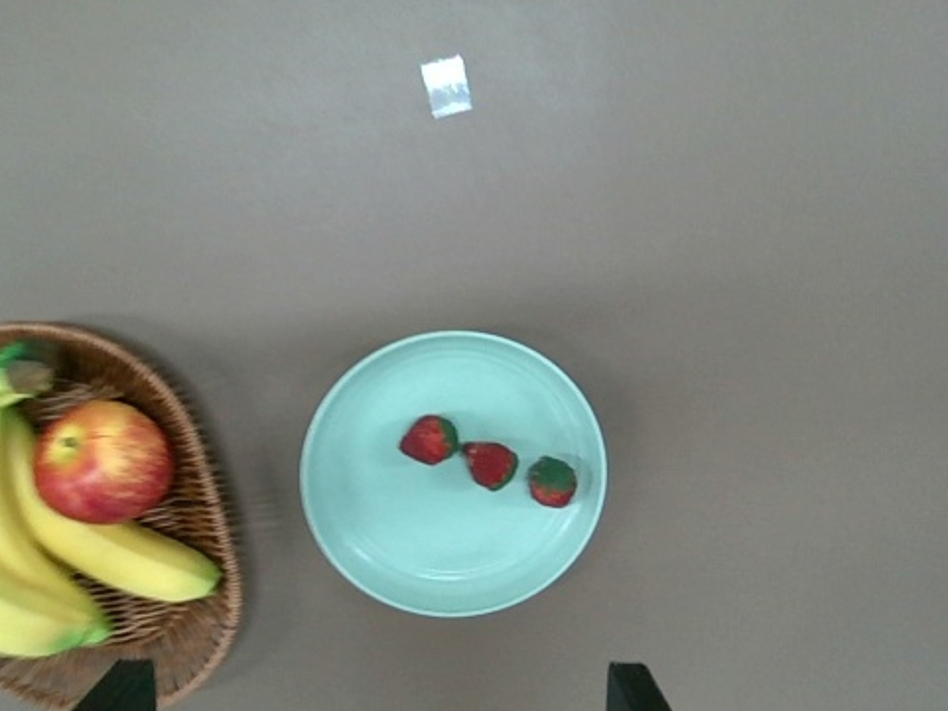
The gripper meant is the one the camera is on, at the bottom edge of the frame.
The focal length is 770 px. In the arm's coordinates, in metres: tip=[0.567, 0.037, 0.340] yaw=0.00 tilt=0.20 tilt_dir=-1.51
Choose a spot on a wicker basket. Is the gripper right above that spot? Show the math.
Wicker basket: pixel (186, 639)
Where the gripper would land: (407, 345)
Gap right in the picture ≈ -0.160 m
Gap up in the picture ≈ -0.207 m
Picture right, in the arm's axes = (cos(yaw), sin(yaw)) = (cos(0.00), sin(0.00)) = (1.000, 0.000)
Picture up, in the arm's axes = (-sin(yaw), cos(yaw)) = (0.000, 1.000)
Move = gap right * picture right + gap up * picture up = -0.160 * (1.000, 0.000) + (-0.207) * (0.000, 1.000) = (-0.160, -0.207) m
Goal = tip + move = (0.567, 0.037) + (-0.160, -0.207) = (0.407, -0.170) m
Distance to move = sqrt((-0.160)^2 + (-0.207)^2) = 0.262 m
Lined up (within 0.02 m)? 0.262 >= 0.02, so no
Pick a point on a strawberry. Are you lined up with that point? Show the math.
Strawberry: pixel (428, 442)
Where the gripper would land: (407, 345)
Gap right in the picture ≈ 0.012 m
Gap up in the picture ≈ -0.061 m
Picture right, in the arm's axes = (cos(yaw), sin(yaw)) = (cos(0.00), sin(0.00)) = (1.000, 0.000)
Picture up, in the arm's axes = (-sin(yaw), cos(yaw)) = (0.000, 1.000)
Move = gap right * picture right + gap up * picture up = 0.012 * (1.000, 0.000) + (-0.061) * (0.000, 1.000) = (0.012, -0.061) m
Goal = tip + move = (0.567, 0.037) + (0.012, -0.061) = (0.579, -0.024) m
Distance to move = sqrt(0.012^2 + (-0.061)^2) = 0.062 m
Lined up (within 0.02 m)? 0.062 >= 0.02, so no
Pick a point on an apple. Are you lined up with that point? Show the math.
Apple: pixel (103, 461)
Where the gripper would land: (407, 345)
Gap right in the picture ≈ -0.174 m
Gap up in the picture ≈ -0.053 m
Picture right, in the arm's axes = (cos(yaw), sin(yaw)) = (cos(0.00), sin(0.00)) = (1.000, 0.000)
Picture up, in the arm's axes = (-sin(yaw), cos(yaw)) = (0.000, 1.000)
Move = gap right * picture right + gap up * picture up = -0.174 * (1.000, 0.000) + (-0.053) * (0.000, 1.000) = (-0.174, -0.053) m
Goal = tip + move = (0.567, 0.037) + (-0.174, -0.053) = (0.393, -0.016) m
Distance to move = sqrt((-0.174)^2 + (-0.053)^2) = 0.182 m
Lined up (within 0.02 m)? 0.182 >= 0.02, so no
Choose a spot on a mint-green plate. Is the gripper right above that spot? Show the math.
Mint-green plate: pixel (436, 544)
Where the gripper would land: (407, 345)
Gap right in the picture ≈ 0.016 m
Gap up in the picture ≈ -0.145 m
Picture right, in the arm's axes = (cos(yaw), sin(yaw)) = (cos(0.00), sin(0.00)) = (1.000, 0.000)
Picture up, in the arm's axes = (-sin(yaw), cos(yaw)) = (0.000, 1.000)
Move = gap right * picture right + gap up * picture up = 0.016 * (1.000, 0.000) + (-0.145) * (0.000, 1.000) = (0.016, -0.145) m
Goal = tip + move = (0.567, 0.037) + (0.016, -0.145) = (0.583, -0.108) m
Distance to move = sqrt(0.016^2 + (-0.145)^2) = 0.146 m
Lined up (within 0.02 m)? 0.146 >= 0.02, so no
